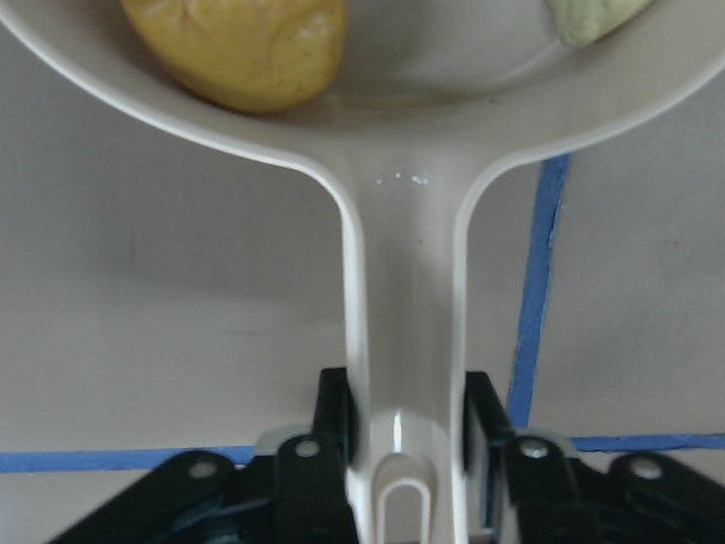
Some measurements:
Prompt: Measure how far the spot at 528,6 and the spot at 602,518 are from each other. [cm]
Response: approx 14.8 centimeters

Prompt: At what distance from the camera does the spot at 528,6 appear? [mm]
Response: Depth: 180 millimeters.

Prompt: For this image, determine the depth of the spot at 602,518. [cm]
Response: That's 10.4 centimeters.

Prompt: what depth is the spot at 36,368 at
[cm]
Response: The depth is 21.5 centimeters.

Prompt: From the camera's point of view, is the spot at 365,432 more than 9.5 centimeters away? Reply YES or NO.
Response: YES

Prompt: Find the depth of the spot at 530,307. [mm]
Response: 224 millimeters, roughly.

